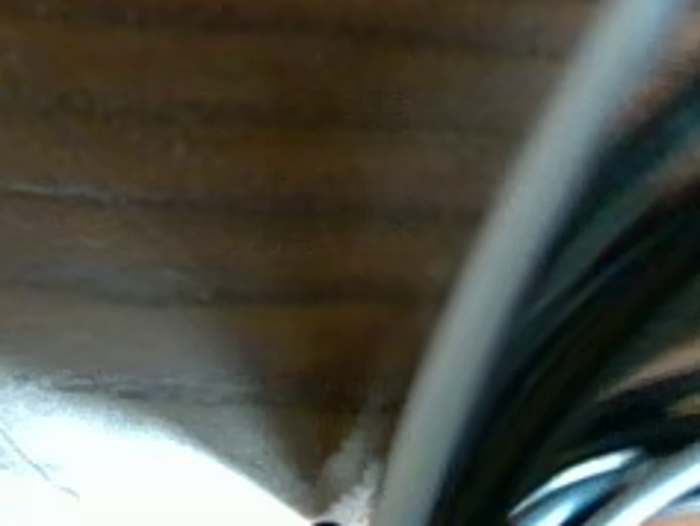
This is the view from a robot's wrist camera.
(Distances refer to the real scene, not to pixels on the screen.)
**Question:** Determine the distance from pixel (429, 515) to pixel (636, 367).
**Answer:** Straight line: 26 mm.

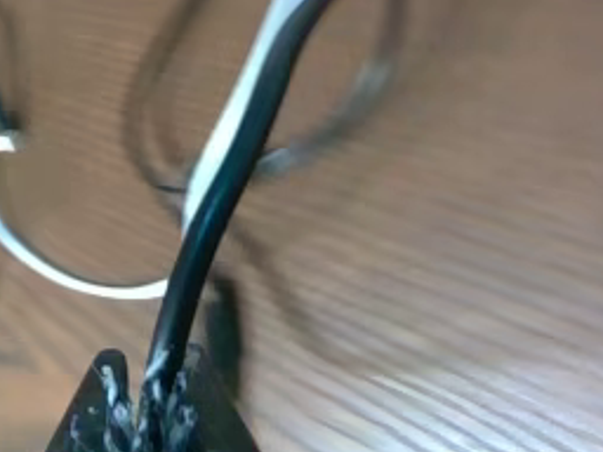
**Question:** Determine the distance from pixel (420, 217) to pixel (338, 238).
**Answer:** Straight line: 24 mm.

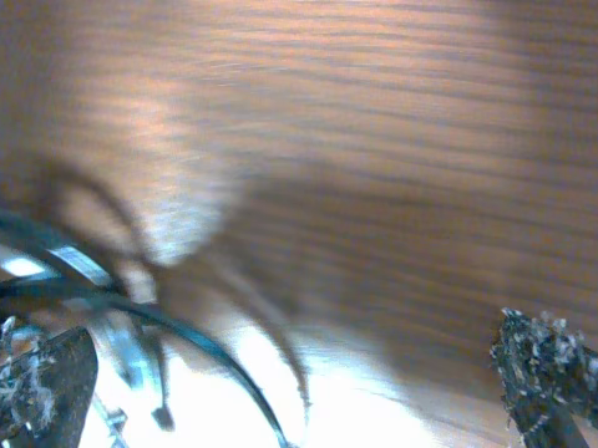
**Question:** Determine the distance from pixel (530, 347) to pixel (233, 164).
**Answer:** Straight line: 81 mm.

